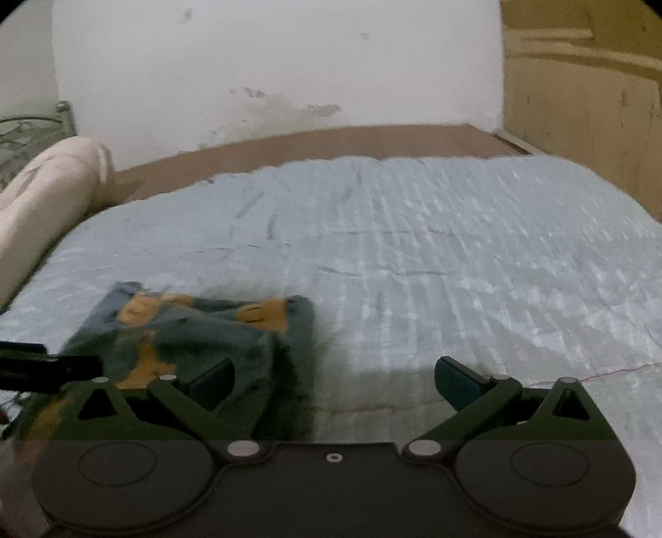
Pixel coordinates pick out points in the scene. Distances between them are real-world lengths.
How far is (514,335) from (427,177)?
319 millimetres

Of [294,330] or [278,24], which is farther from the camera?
[278,24]

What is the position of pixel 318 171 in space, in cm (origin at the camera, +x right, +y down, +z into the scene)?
(-2.8, -19.3, 50.5)

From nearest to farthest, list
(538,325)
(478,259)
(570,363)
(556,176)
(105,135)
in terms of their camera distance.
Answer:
(570,363), (538,325), (478,259), (556,176), (105,135)

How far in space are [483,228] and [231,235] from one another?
1.012ft

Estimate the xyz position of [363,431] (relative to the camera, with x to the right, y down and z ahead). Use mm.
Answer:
(16, 81, 156)

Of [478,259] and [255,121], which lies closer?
[478,259]

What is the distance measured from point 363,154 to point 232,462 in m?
0.874

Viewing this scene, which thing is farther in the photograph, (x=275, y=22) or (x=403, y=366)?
(x=275, y=22)

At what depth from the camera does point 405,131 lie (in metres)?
1.047

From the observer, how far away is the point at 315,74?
3.597ft

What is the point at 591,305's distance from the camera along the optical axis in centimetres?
20.2

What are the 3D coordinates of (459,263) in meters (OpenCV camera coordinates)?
(0.117, -0.020, 0.274)

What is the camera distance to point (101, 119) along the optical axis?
1172 millimetres

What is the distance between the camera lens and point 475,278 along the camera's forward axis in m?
0.253

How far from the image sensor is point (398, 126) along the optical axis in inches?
45.07

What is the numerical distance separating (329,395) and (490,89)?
1.456m

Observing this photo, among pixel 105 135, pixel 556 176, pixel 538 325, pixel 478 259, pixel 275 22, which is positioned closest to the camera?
pixel 538 325

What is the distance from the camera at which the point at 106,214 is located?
1.899 feet

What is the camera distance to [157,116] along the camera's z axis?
1.199 m

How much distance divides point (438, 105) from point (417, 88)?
0.122 m

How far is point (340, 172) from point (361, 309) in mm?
322

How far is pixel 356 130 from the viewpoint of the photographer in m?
1.127
